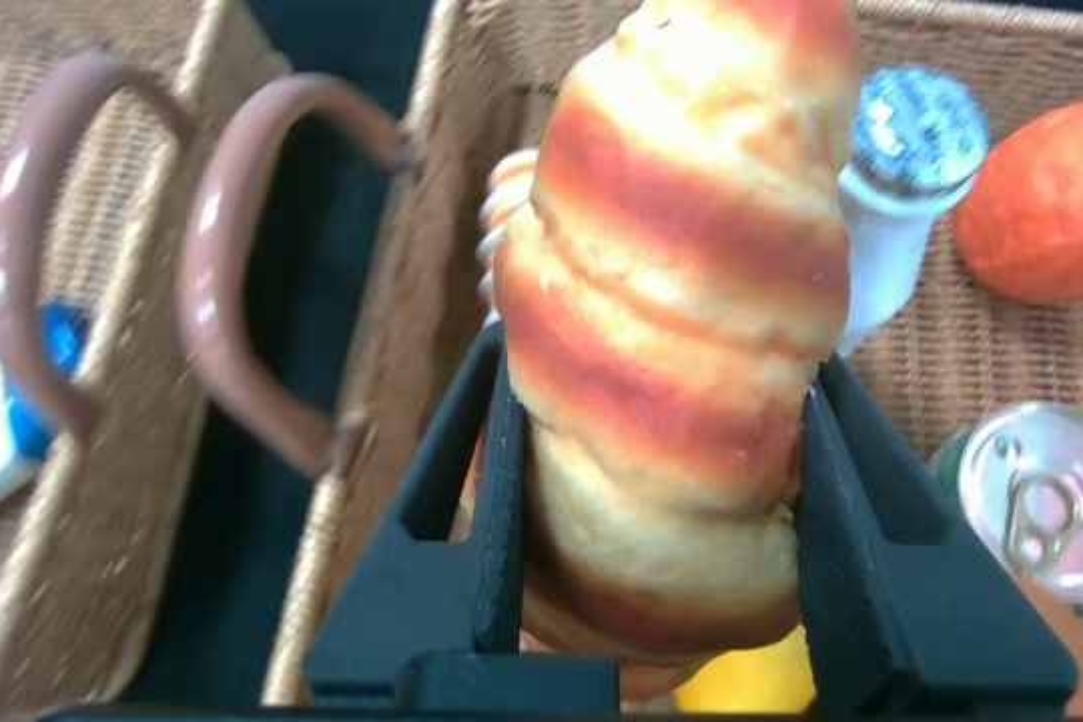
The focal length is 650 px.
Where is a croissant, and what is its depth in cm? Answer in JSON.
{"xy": [684, 299], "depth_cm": 8.4}
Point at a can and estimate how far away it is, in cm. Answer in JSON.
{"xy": [1045, 502], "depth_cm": 21.9}
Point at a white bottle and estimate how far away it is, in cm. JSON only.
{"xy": [895, 181], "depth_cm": 13.1}
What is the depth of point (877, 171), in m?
0.13
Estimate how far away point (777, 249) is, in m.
0.08
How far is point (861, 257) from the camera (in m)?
0.15
